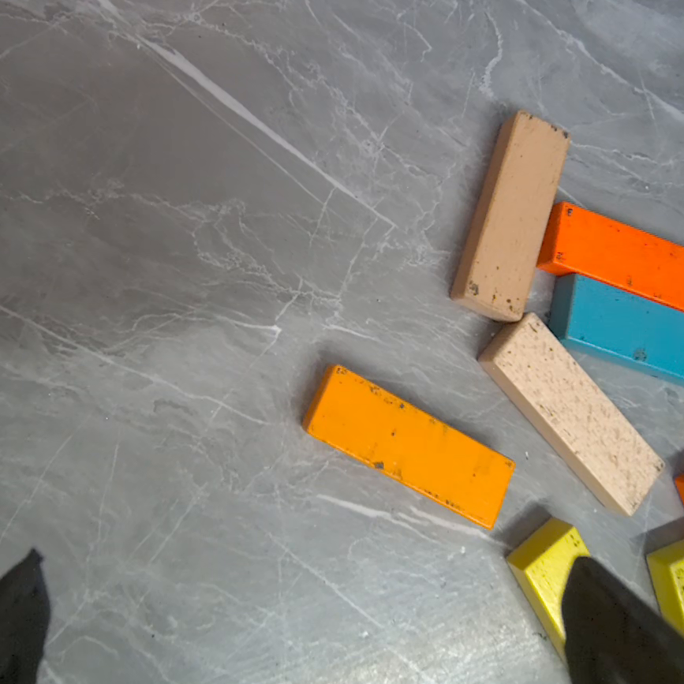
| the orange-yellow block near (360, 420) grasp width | 2.7 centimetres. |
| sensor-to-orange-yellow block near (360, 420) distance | 20.9 centimetres. |
